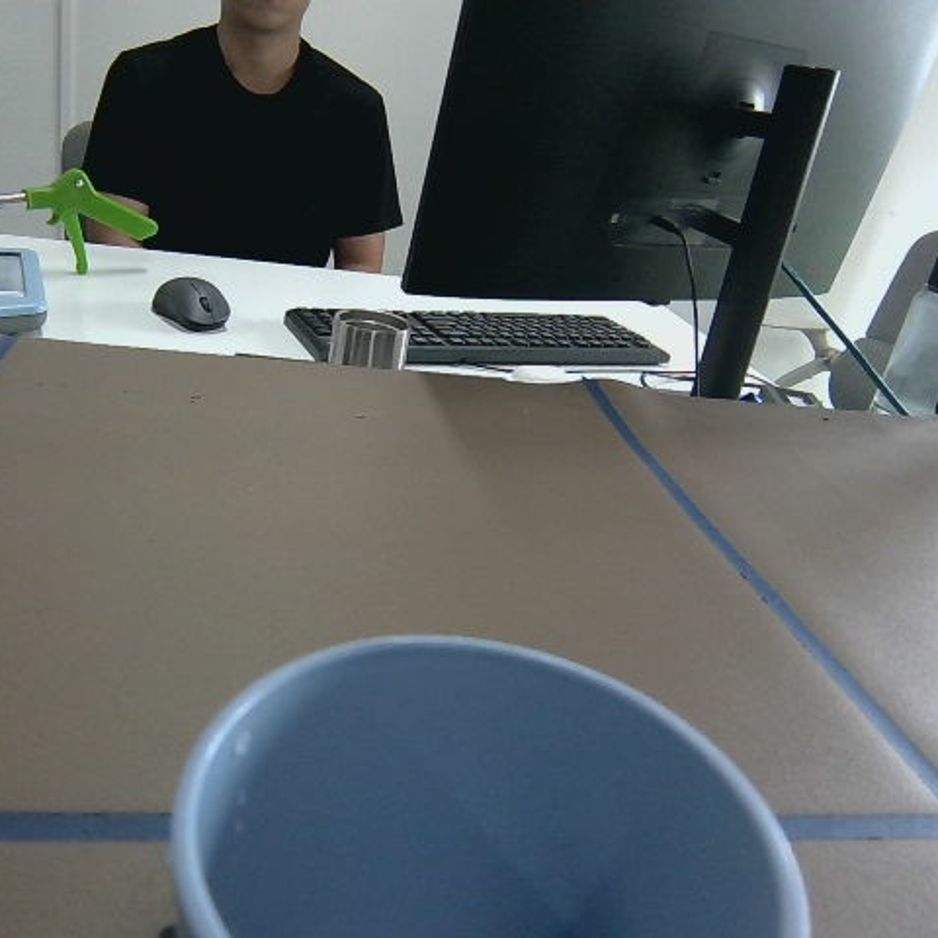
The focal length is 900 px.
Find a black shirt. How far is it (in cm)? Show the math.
Position in the image: (241, 174)
Opposite edges: (92, 128), (391, 161)
Size in the image = sqrt((391 - 92)**2 + (161 - 128)**2) = 301 px
True size ~ 47.1 cm
Distance from the camera = focal length * true size / size in the image = 900 * 47.1 / 301 = 140.8 cm
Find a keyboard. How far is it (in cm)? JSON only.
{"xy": [442, 337], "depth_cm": 100.7}
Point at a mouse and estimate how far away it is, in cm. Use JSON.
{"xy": [190, 301], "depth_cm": 98.1}
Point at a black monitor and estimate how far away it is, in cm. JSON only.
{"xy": [598, 118], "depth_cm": 67.8}
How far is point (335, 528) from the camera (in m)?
0.424
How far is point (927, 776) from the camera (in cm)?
32.1
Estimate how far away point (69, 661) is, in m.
0.314
